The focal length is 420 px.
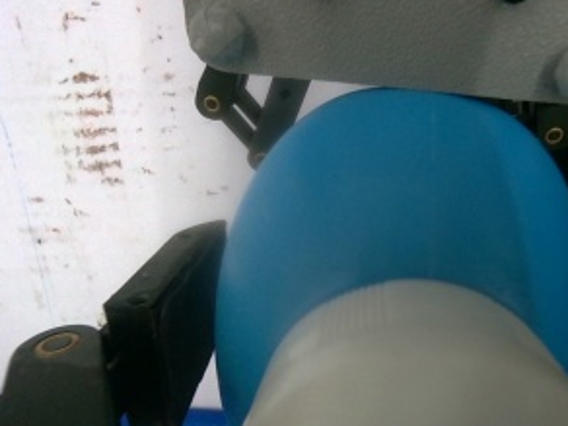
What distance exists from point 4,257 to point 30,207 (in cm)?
4.6

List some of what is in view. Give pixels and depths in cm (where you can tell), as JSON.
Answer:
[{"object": "blue shoulder", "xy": [405, 203], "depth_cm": 6.7}, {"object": "white cap", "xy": [425, 376]}]

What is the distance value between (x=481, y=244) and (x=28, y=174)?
324 mm

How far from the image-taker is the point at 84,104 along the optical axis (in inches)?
11.61

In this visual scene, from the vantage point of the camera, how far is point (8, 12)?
0.28m

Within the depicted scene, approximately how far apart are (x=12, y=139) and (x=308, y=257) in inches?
12.08

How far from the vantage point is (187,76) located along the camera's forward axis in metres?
0.28

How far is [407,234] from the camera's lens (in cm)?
6.5

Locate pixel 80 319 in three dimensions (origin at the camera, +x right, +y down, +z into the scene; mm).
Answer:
(-153, 82, 338)

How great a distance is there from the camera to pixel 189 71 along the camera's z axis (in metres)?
0.28

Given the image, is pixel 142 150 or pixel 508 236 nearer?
pixel 508 236

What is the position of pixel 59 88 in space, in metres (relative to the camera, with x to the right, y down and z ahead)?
(-0.145, -0.081, 0.294)

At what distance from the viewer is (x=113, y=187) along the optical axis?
30.8cm

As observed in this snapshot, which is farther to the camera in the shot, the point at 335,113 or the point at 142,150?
the point at 142,150

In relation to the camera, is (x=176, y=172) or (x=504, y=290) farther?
(x=176, y=172)

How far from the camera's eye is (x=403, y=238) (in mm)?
65

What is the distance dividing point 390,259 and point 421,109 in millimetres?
27

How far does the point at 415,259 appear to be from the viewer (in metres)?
0.06
